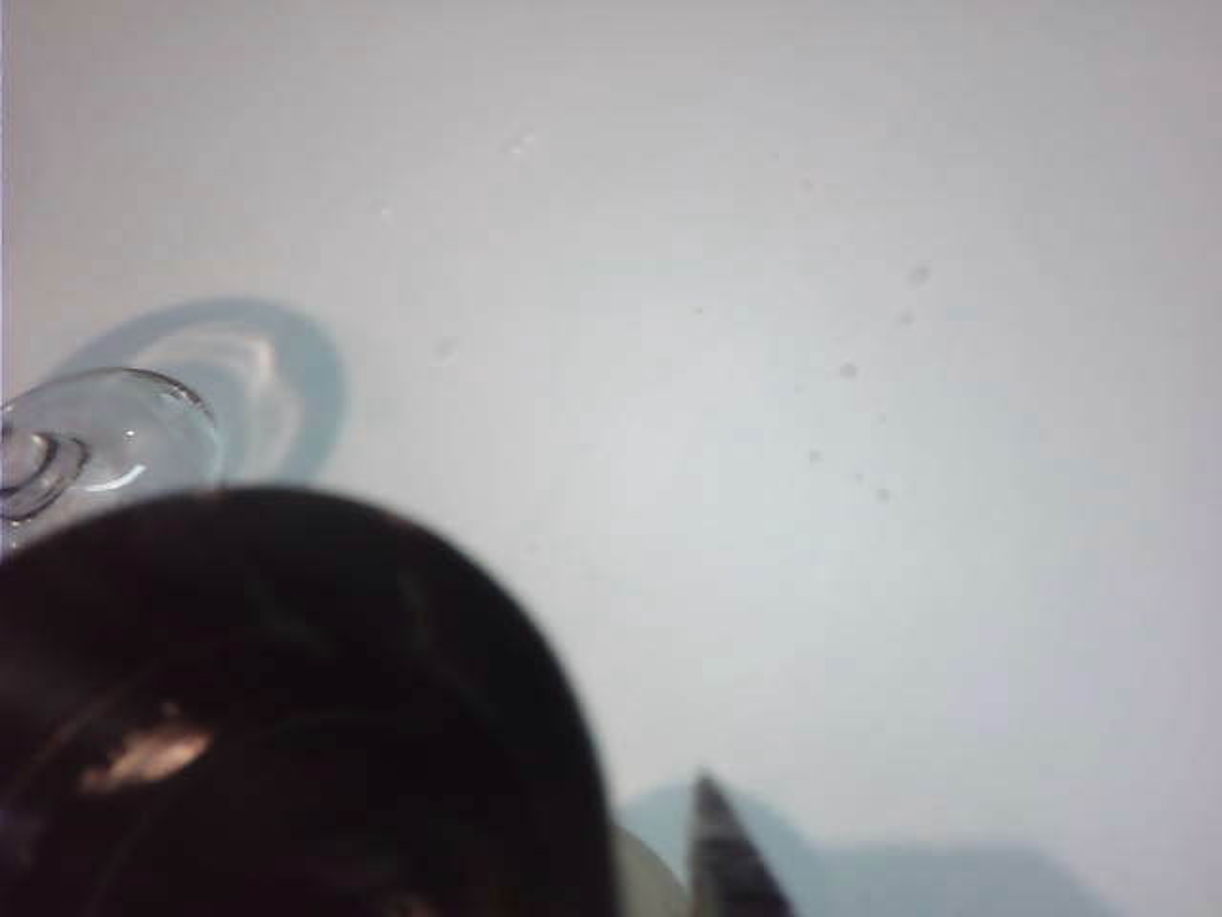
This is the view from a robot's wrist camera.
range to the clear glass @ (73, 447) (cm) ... 19
